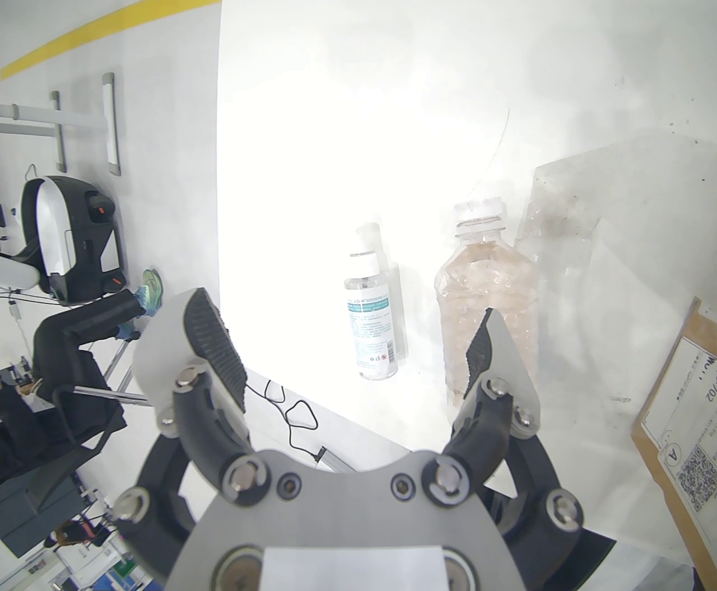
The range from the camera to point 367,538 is 4.8 centimetres.
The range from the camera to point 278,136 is 25.5 centimetres.
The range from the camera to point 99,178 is 144.7 centimetres.
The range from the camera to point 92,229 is 136.5 centimetres.
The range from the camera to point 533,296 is 17.8 centimetres.
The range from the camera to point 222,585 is 4.3 centimetres.
